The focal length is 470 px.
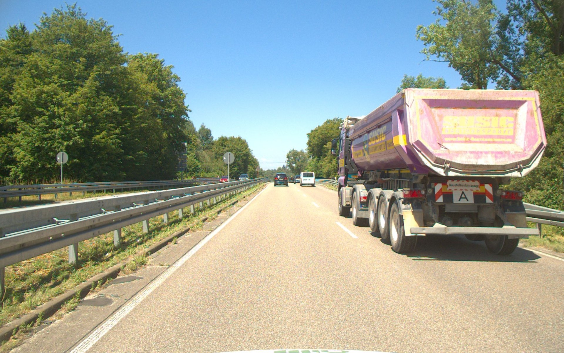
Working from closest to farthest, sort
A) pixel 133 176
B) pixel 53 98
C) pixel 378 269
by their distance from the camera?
1. pixel 378 269
2. pixel 53 98
3. pixel 133 176

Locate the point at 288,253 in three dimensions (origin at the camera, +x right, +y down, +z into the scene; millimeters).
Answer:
(46, 1504, 9386)

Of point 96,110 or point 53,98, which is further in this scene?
point 96,110

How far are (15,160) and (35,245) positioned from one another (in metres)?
35.9

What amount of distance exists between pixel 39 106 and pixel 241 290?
35588 millimetres

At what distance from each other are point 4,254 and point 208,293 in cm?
239

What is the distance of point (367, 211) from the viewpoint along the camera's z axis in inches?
530

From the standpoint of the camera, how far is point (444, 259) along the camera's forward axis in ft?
28.5

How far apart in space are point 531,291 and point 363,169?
10.6 metres

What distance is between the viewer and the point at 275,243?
10.7m

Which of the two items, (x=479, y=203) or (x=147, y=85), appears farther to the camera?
(x=147, y=85)

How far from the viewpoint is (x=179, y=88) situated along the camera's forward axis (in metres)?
56.5

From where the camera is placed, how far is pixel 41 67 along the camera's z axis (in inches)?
1486

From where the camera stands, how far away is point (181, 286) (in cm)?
651

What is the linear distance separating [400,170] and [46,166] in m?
33.3

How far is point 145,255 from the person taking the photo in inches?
328

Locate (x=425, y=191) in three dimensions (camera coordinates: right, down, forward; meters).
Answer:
(2.41, 0.29, 8.24)

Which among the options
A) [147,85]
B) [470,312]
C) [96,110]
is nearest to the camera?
[470,312]

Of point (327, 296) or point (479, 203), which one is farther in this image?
point (479, 203)

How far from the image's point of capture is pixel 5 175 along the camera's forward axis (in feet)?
132

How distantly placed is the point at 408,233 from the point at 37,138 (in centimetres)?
3421

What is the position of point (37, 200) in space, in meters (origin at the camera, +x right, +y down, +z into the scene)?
(-14.88, 1.50, 28.27)

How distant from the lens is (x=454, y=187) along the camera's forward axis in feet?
26.8
